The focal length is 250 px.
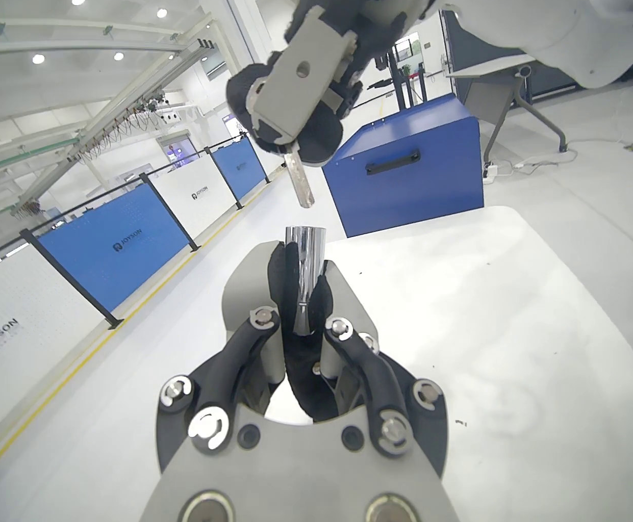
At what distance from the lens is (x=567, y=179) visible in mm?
1649

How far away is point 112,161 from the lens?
4.844 meters

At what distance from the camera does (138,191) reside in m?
2.888

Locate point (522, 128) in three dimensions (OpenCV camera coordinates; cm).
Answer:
(226.4, -145.8, 266.1)

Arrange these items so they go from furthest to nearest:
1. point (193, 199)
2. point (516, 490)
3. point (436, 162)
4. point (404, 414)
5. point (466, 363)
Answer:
1. point (193, 199)
2. point (436, 162)
3. point (466, 363)
4. point (516, 490)
5. point (404, 414)

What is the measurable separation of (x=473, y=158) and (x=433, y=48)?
20.408 ft

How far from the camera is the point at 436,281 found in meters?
0.479

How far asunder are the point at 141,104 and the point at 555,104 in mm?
7139

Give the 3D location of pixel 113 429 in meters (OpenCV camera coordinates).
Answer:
(-1.177, 0.983, 1.250)

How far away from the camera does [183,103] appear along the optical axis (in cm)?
561.0

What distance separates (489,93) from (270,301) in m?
2.869

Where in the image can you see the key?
(303, 184)

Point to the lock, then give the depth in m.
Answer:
(305, 243), 0.116 m

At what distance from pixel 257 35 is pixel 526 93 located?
4.641 meters

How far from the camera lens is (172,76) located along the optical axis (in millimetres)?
4871

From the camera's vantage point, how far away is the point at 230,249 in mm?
2955

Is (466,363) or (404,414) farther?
(466,363)

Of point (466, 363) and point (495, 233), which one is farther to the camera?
point (495, 233)

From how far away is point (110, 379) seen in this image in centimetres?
166.7
